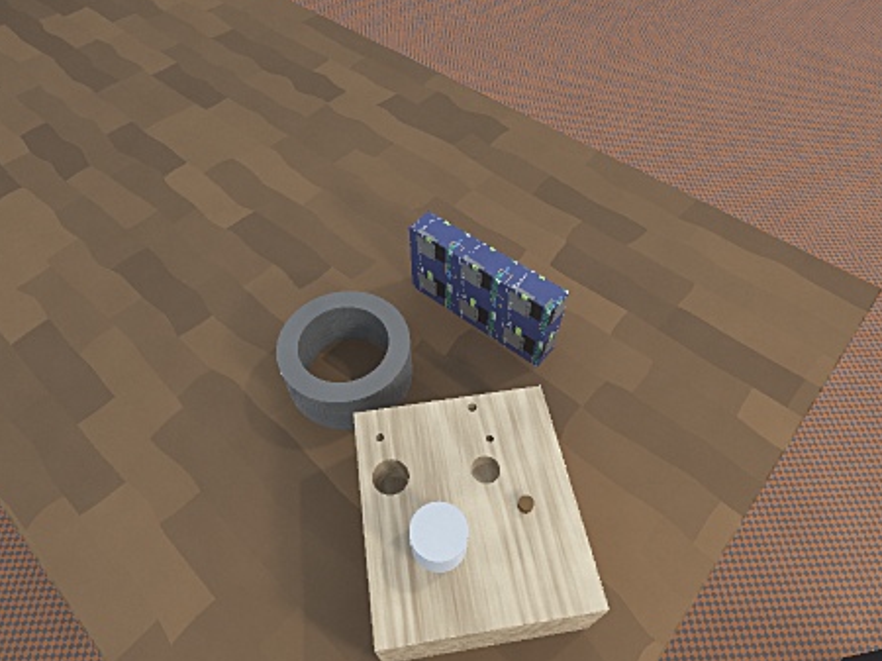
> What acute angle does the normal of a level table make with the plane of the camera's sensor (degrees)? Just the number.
55
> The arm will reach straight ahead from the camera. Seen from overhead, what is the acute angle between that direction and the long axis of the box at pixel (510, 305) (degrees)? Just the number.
50
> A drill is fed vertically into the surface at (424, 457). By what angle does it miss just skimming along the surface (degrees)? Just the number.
90
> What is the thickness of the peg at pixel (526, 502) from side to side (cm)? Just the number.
1.0
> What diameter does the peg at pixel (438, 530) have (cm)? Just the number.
3.6
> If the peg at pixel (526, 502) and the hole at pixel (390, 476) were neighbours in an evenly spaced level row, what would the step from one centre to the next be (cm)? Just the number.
9.2
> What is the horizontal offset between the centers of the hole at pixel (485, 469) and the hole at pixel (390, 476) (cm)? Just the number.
6.5
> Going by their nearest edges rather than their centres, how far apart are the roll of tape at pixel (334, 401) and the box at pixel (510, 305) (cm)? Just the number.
5.5
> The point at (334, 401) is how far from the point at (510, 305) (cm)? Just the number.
16.4
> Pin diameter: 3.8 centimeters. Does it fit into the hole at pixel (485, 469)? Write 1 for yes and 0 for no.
0
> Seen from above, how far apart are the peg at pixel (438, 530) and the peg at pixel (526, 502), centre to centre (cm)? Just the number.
6.2
